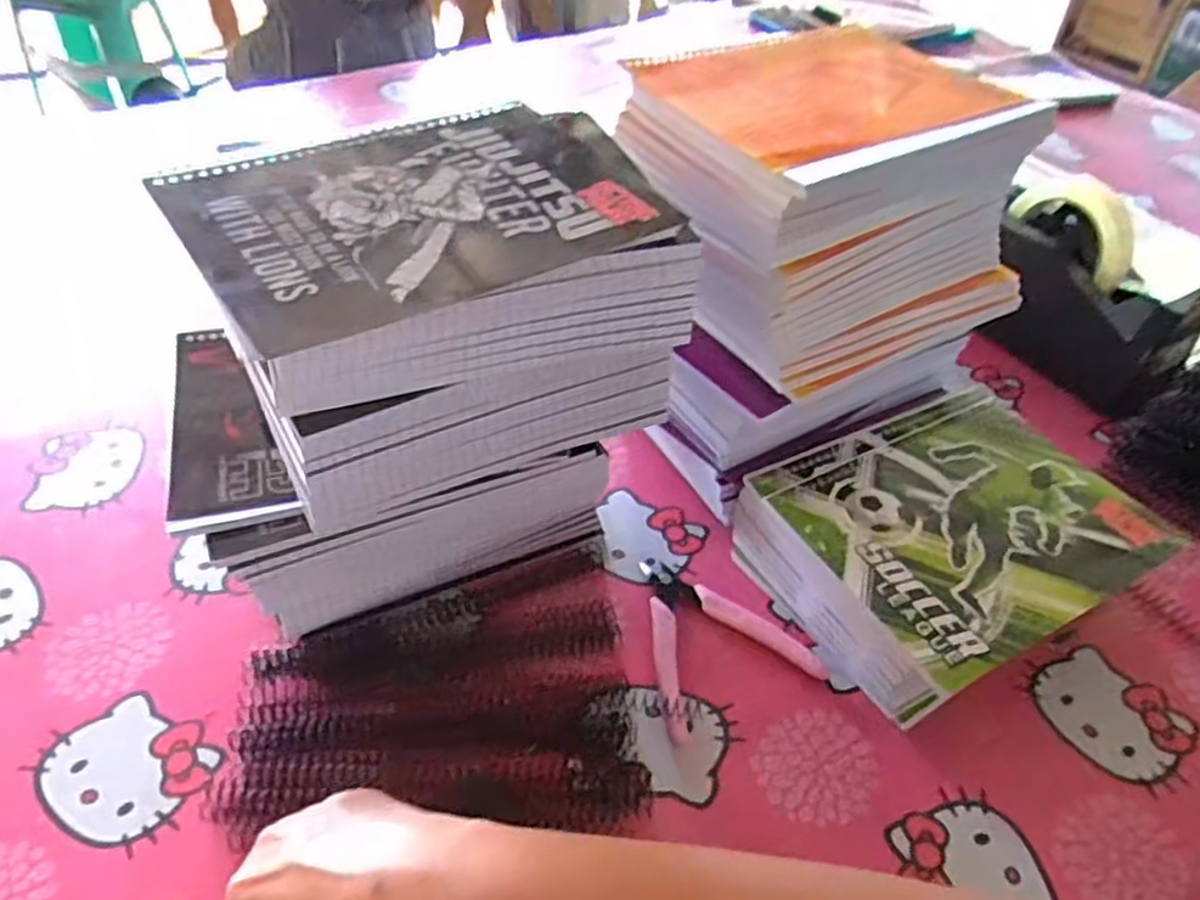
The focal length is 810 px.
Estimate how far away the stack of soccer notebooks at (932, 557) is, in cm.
50.1
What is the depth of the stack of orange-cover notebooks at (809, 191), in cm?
49.8
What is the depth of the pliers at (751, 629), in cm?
48.4
